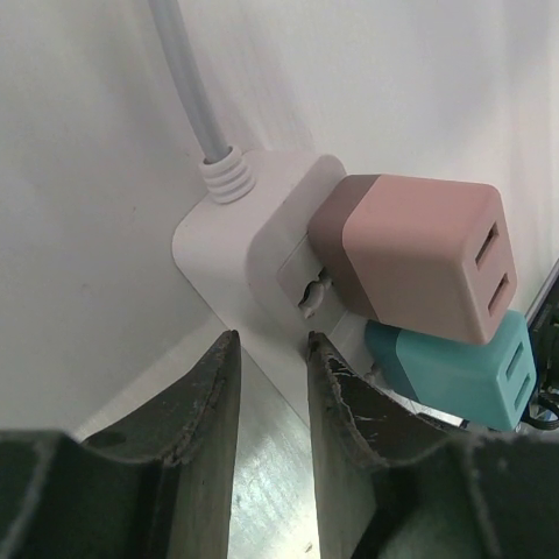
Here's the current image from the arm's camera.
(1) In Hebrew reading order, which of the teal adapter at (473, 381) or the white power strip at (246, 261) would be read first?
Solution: the teal adapter
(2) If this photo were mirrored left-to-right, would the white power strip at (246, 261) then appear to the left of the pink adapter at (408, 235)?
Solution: no
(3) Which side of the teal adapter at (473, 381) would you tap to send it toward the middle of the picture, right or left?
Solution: right
